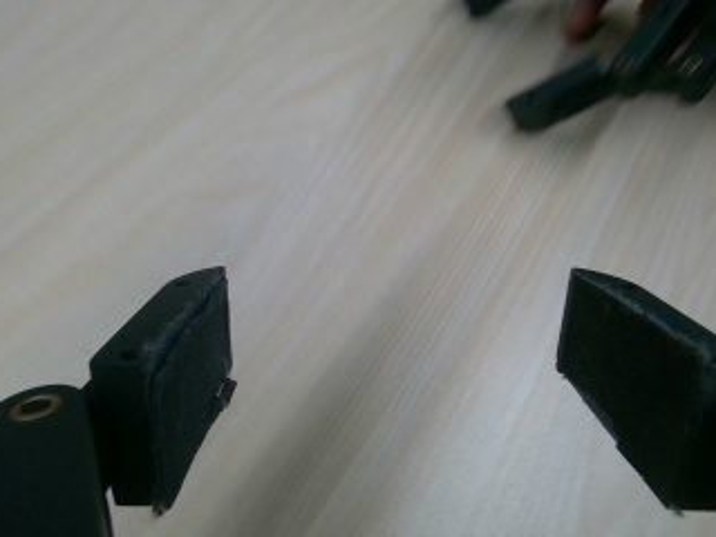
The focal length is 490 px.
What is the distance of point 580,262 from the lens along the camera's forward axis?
20.1 centimetres

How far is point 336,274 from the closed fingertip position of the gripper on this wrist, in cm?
7.3

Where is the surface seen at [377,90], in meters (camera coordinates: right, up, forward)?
(0.009, 0.083, 0.226)

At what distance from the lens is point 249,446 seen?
155mm

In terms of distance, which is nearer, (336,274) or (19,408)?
(19,408)

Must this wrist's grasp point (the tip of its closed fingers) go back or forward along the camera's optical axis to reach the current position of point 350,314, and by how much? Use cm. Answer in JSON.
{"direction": "forward", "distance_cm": 6.5}

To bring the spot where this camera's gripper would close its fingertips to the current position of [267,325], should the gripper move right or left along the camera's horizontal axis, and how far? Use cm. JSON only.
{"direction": "left", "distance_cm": 4.1}

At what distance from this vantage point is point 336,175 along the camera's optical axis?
203mm

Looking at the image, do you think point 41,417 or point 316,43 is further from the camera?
point 316,43

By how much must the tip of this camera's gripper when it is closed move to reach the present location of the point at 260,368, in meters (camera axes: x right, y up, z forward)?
(-0.042, -0.026, 0.052)

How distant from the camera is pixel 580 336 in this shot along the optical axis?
96mm

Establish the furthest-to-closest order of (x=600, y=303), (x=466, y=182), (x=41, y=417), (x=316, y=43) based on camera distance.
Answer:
(x=316, y=43) > (x=466, y=182) > (x=600, y=303) > (x=41, y=417)

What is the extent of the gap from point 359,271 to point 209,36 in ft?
0.449

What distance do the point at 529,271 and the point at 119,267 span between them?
15.6 cm

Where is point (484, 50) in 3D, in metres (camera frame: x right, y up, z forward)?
(0.065, 0.113, 0.250)

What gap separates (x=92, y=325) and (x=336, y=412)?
0.288 ft

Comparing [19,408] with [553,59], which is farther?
[553,59]

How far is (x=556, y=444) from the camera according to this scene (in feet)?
0.554

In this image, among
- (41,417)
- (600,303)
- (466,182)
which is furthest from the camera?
(466,182)

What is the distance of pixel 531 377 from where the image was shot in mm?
178

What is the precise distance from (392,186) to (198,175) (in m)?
0.079

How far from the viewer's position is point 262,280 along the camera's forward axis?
17.9 cm

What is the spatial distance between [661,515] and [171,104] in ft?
0.796

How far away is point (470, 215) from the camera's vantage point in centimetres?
20.4

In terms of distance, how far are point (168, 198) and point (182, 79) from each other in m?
0.062

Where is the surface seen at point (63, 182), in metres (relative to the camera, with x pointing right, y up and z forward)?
(-0.113, 0.033, 0.184)

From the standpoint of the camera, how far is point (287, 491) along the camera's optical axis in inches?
5.96
